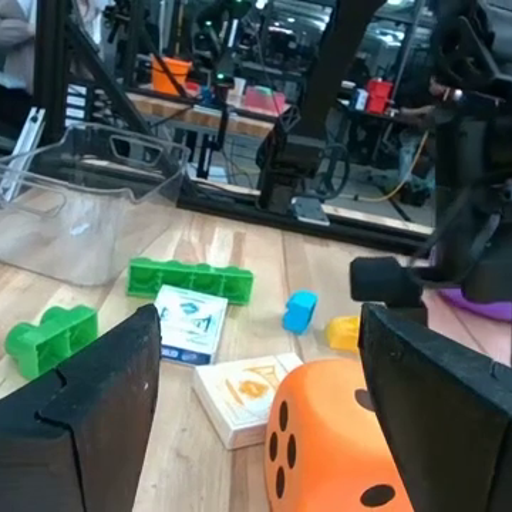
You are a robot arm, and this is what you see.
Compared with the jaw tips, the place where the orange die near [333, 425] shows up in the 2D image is lower.
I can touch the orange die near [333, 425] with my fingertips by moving 4.4 cm to the right, 11.0 cm down and 9.3 cm forward.
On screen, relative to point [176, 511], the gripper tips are higher.
